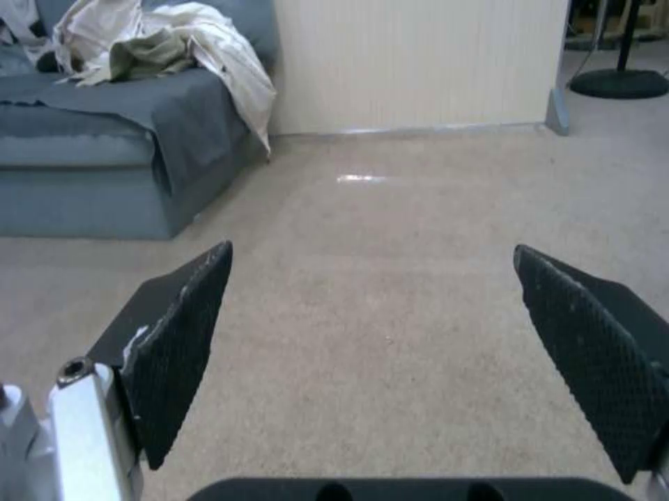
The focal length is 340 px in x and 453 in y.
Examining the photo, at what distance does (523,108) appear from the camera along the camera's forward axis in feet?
4.293

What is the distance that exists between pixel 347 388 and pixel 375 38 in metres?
1.116

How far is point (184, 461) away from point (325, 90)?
1.198 m

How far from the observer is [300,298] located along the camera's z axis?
65.8 cm

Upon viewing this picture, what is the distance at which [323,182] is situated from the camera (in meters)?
1.075

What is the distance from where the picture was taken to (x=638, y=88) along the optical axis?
4.850 ft

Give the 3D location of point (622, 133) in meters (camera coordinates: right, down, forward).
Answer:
(1.021, -0.317, 1.188)

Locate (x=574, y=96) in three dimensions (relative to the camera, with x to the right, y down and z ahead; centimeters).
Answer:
(112.5, -55.0, 157.1)

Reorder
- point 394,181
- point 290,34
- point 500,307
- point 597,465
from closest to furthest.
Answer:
point 597,465
point 500,307
point 394,181
point 290,34

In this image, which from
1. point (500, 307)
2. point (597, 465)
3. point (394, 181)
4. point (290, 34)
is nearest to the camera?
point (597, 465)

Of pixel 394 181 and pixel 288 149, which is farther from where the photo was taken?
pixel 288 149

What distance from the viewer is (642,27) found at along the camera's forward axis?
2.584 m

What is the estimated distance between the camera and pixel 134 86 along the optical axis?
35.61 inches

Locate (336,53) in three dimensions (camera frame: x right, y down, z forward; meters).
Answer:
(0.013, -0.587, 1.333)

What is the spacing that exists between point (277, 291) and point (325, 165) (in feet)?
1.930

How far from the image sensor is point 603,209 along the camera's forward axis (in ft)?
2.752

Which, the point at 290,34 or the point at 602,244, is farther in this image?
the point at 290,34

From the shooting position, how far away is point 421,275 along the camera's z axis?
27.27 inches

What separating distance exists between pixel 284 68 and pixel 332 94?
207 mm

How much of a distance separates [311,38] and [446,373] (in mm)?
1149

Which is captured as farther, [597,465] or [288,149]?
[288,149]

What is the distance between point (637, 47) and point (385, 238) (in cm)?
254.0

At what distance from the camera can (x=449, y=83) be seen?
1.315 meters
